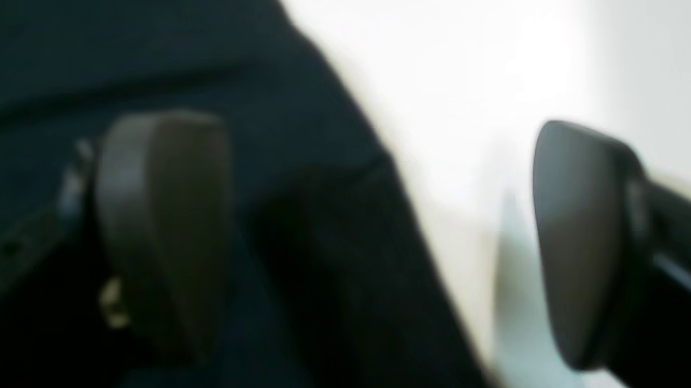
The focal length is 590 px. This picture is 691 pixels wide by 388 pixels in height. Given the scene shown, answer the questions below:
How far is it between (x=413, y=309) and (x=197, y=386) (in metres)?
0.051

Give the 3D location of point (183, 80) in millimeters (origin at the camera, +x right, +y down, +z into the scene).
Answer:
(-40, -28, 151)

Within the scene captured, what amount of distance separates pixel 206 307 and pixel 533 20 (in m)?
0.102

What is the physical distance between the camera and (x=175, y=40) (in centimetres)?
15.4

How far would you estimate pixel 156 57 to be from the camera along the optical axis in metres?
0.154

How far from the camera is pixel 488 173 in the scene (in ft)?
0.439

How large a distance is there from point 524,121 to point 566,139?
4.8 centimetres

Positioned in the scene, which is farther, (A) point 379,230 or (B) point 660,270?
(A) point 379,230

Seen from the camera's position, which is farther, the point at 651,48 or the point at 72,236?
the point at 651,48

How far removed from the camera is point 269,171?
13.9 centimetres

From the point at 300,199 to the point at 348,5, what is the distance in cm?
5.1

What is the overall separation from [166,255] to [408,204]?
66 mm

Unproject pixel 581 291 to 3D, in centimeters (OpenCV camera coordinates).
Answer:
(3.4, 1.4, 8.2)

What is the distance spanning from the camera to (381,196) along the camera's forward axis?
0.133 meters

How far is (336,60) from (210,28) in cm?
3.4

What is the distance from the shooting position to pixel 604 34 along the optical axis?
13.7 cm

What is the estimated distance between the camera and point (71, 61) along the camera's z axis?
158 millimetres

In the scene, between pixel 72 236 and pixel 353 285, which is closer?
pixel 72 236

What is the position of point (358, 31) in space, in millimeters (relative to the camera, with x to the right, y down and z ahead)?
(4, -40, 146)

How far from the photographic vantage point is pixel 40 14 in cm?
16.3

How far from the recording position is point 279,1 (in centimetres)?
15.1
